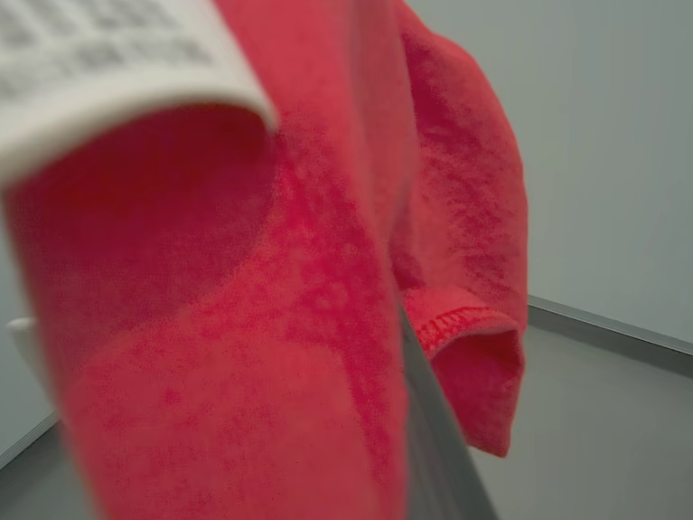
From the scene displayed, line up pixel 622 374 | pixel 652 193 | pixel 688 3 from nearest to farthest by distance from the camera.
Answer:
pixel 688 3, pixel 652 193, pixel 622 374

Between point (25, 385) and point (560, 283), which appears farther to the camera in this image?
point (560, 283)

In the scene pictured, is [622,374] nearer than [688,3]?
No

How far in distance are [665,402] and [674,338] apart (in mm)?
99

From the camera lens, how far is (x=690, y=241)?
1.708ft

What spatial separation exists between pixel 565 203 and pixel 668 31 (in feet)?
0.708

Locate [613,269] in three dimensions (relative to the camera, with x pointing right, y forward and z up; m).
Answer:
(0.348, 0.587, -0.012)

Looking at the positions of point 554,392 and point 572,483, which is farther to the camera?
point 554,392

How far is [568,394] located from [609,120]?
37.9 centimetres

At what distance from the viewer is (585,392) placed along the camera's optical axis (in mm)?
648

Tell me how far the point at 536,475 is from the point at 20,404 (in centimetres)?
63.9

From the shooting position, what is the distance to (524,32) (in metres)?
0.482

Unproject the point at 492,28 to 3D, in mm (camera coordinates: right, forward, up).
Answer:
(168, 495, 264)

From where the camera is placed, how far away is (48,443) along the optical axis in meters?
0.612

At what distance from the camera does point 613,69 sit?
0.462 m

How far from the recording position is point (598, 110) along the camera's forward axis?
1.613 feet

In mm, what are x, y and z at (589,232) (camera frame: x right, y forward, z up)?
(312, 576, 35)

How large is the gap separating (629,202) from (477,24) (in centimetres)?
27.6

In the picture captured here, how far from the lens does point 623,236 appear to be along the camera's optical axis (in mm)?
556

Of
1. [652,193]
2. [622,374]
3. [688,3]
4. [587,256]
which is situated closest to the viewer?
[688,3]

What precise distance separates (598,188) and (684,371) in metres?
0.338

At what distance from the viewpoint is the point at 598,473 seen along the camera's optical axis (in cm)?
55.8

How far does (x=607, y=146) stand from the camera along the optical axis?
0.508m
